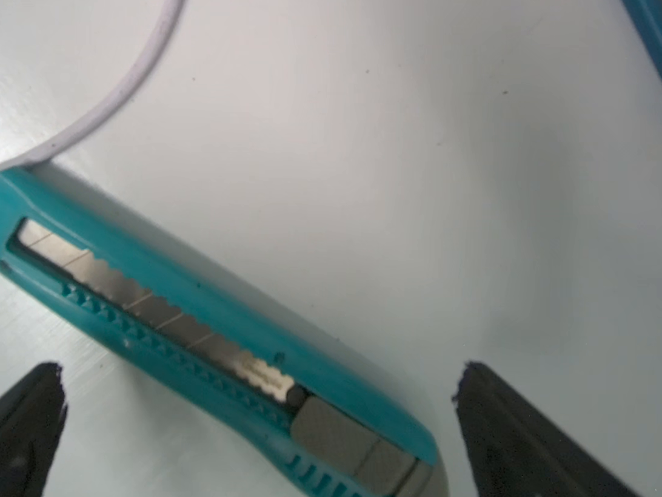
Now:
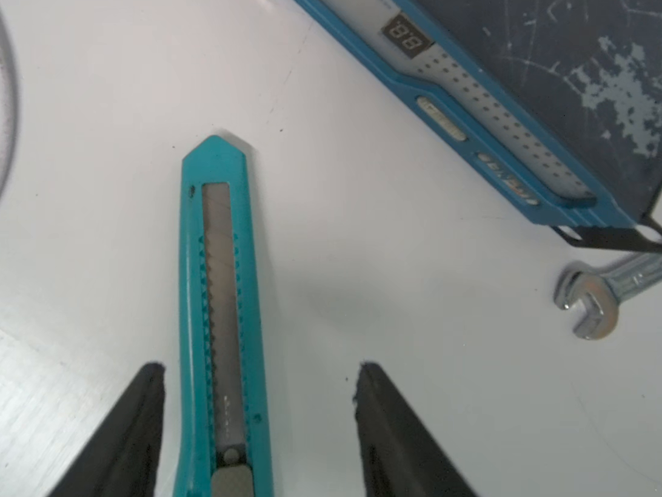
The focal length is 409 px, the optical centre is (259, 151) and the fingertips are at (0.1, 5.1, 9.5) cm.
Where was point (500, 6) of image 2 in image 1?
out of view
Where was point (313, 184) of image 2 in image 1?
[497, 176]
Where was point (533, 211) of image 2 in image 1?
out of view
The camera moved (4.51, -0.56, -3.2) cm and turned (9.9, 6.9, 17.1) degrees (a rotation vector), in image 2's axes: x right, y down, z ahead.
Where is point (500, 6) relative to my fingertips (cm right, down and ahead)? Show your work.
In image 1: out of view, so can't triangulate
Estimated depth ~ 14.1 cm
Right of the camera ~ 8.3 cm
Down from the camera ~ -4.6 cm
From the fingertips = (right, down, depth) - fingertips = (8.3, -4.6, 14.1) - (0.1, 5.1, 9.5) = (8.2, -9.7, 4.6) cm
If I closed now, would that point be between the fingertips? no
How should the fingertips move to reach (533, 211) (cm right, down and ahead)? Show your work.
In image 1: out of view, so can't triangulate
Estimated depth ~ 17.4 cm
Right of the camera ~ 11.7 cm
Down from the camera ~ 2.4 cm
From the fingertips = (right, down, depth) - fingertips = (11.7, 2.4, 17.4) - (0.1, 5.1, 9.5) = (11.6, -2.7, 7.9) cm
If I closed now, would that point be between the fingertips? no
